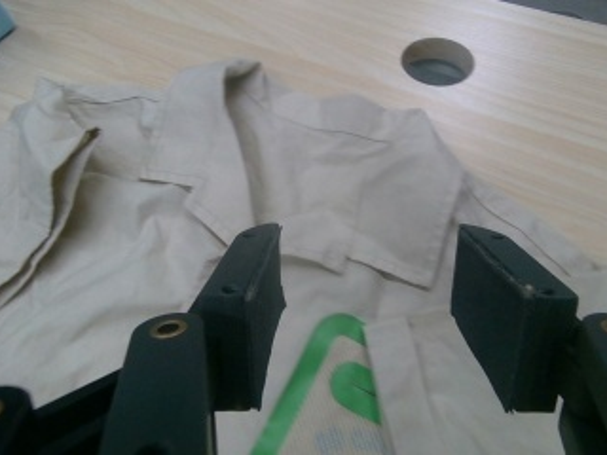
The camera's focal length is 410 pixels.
Q1. depth from camera for the collar @ [327, 190]
A rough figure will do.
A1. 23 centimeters

Q2. From the camera's viewpoint, is the spot at pixel [414, 230] closer in than the spot at pixel [184, 29]? True or false?
A2. True

Q3. What distance is there between the spot at pixel [139, 31] and the collar @ [327, 190]? A rough figure will do.
A3. 21 centimeters

Q4. Quick one: depth of the spot at pixel [139, 31]? A rough figure will do.
A4. 32 centimeters

